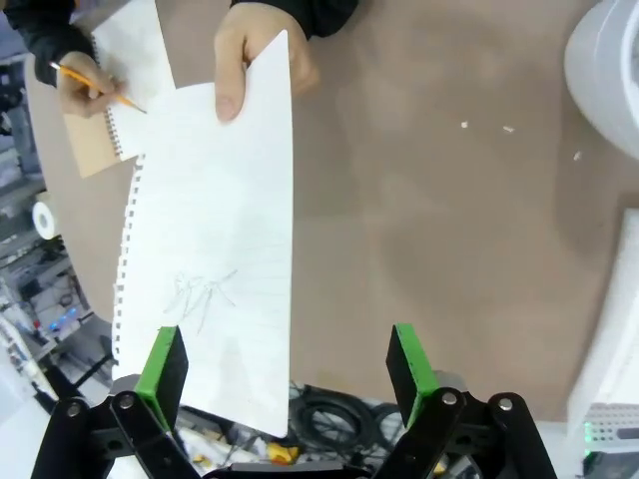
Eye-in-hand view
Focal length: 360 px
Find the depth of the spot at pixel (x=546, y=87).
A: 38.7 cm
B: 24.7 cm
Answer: B
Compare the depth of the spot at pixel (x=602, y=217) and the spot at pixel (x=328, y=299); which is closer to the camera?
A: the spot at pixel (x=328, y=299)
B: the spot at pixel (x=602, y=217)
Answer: B
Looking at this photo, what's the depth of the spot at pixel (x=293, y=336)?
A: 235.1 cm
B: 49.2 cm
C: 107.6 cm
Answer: B
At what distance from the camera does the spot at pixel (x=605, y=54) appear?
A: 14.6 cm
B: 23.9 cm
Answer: A
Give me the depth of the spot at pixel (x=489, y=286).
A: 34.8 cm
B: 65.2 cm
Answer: A
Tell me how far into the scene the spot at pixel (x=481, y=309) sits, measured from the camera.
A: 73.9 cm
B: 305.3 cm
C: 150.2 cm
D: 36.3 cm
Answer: D
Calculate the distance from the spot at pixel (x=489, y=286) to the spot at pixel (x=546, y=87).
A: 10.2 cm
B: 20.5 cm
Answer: B
